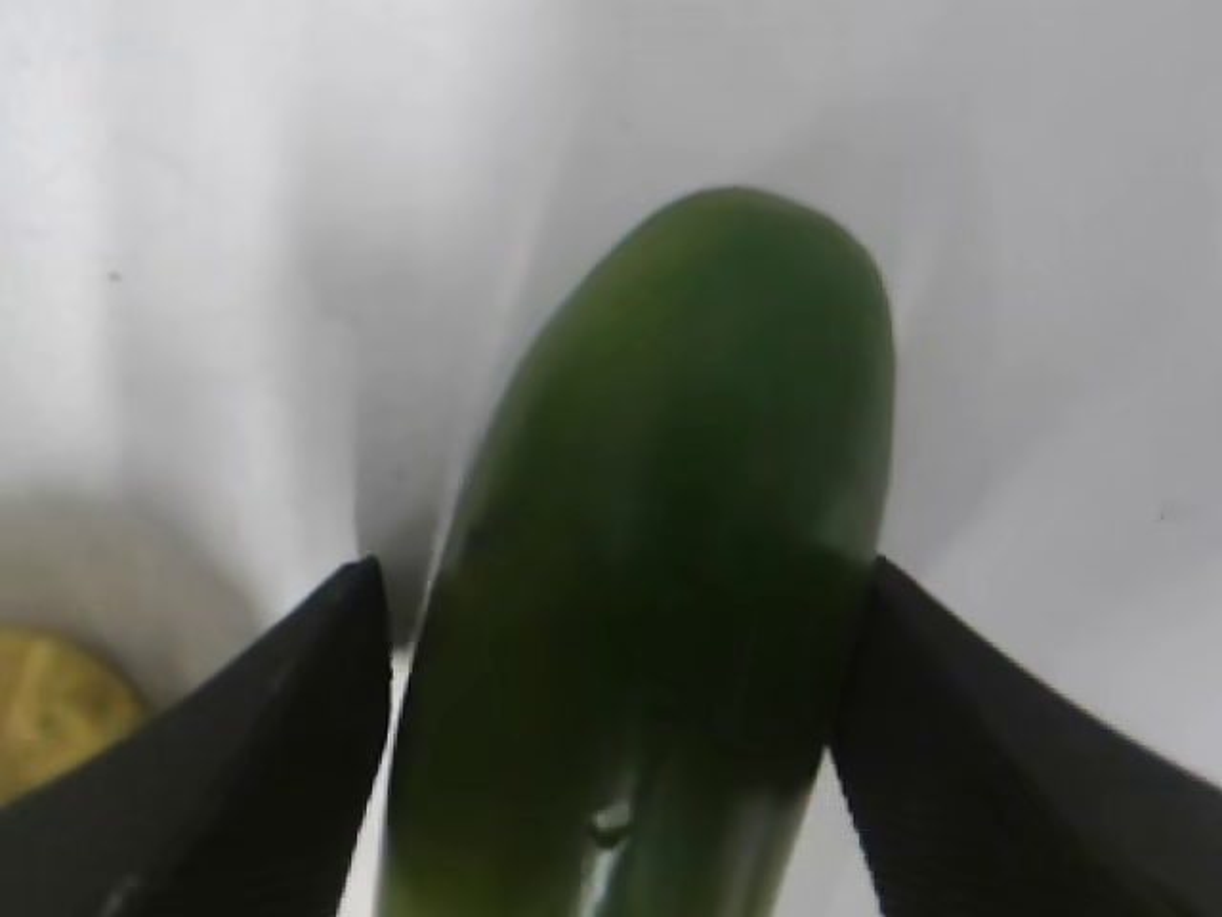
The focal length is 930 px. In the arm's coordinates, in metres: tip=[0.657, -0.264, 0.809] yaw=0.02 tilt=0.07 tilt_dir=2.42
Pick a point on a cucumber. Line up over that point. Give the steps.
Cucumber: pixel (659, 575)
Where the gripper would land: (606, 620)
Offset right in the picture ≈ 0.005 m
Offset up in the picture ≈ 0.018 m
Picture right, in the arm's axes = (cos(yaw), sin(yaw)) = (cos(0.02), sin(0.02)) = (1.000, 0.020)
Picture up, in the arm's axes = (-sin(yaw), cos(yaw)) = (-0.020, 1.000)
Move = offset right * picture right + offset up * picture up = 0.005 * (1.000, 0.020) + 0.018 * (-0.020, 1.000) = (0.005, 0.018) m
Goal = tip + move = (0.657, -0.264) + (0.005, 0.018) = (0.662, -0.246) m
Distance to move = sqrt(0.005^2 + 0.018^2) = 0.019 m
Already lined up (within 0.02 m)? 0.019 < 0.02, so yes
